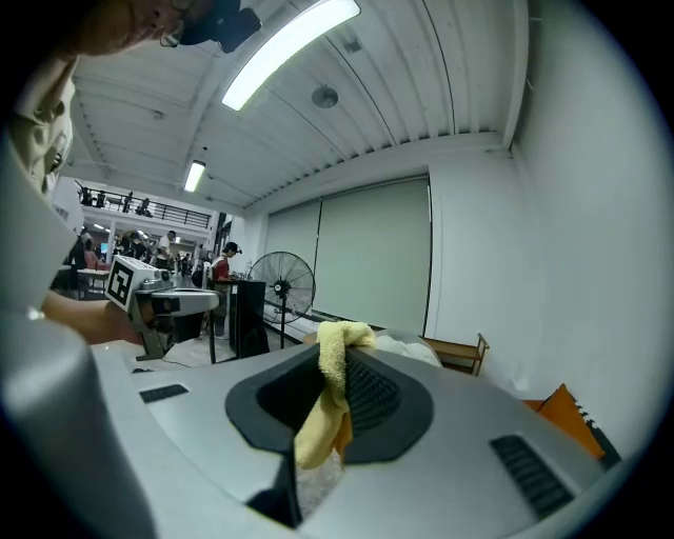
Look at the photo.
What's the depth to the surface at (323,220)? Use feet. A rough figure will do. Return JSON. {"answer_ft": 8}
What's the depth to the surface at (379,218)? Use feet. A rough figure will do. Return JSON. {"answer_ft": 7}
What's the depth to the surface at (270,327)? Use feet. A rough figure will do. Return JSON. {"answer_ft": 10}
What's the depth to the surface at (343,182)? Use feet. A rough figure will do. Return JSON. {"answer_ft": 7}
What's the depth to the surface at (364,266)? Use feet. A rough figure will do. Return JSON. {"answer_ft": 7}
